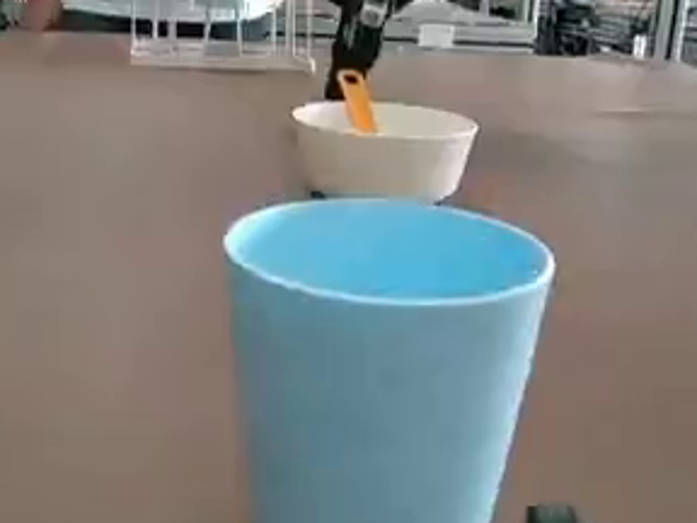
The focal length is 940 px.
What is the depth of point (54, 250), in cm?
46.3
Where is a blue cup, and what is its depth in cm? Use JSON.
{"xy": [388, 315], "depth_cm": 18.4}
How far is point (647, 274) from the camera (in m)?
0.476
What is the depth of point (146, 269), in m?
0.443
